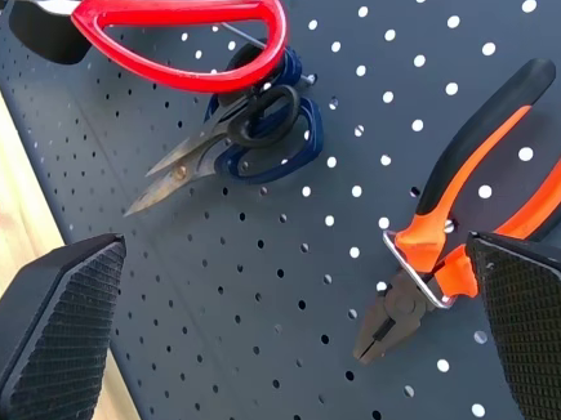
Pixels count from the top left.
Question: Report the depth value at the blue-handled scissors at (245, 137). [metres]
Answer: 0.283 m

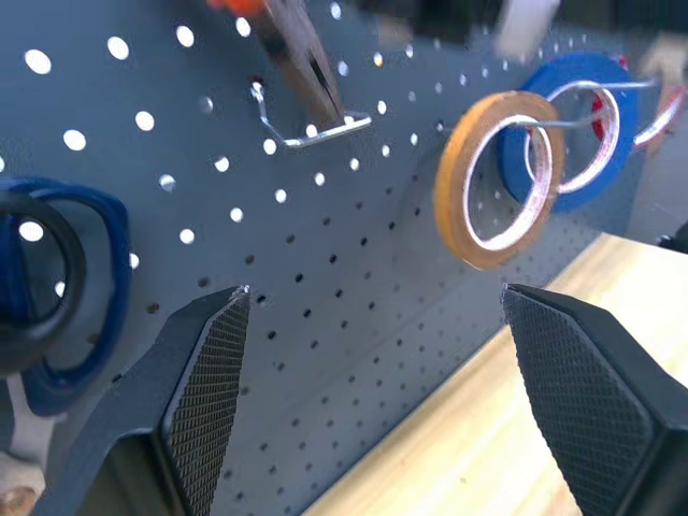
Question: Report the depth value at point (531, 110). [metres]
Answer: 0.244 m

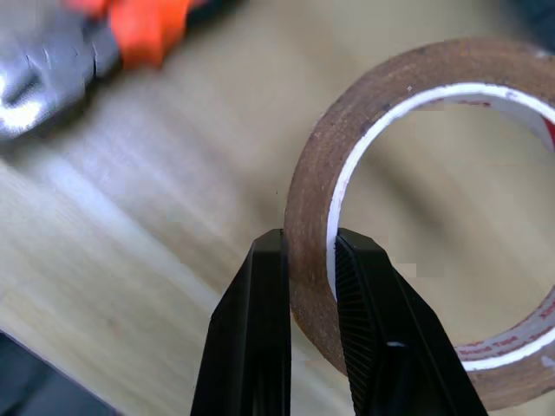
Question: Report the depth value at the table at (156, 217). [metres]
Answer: 0.143 m

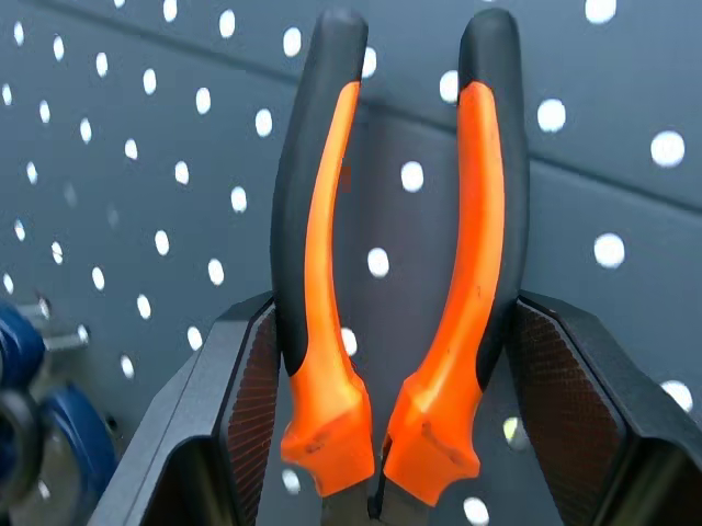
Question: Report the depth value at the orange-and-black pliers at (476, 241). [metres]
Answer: 0.084 m

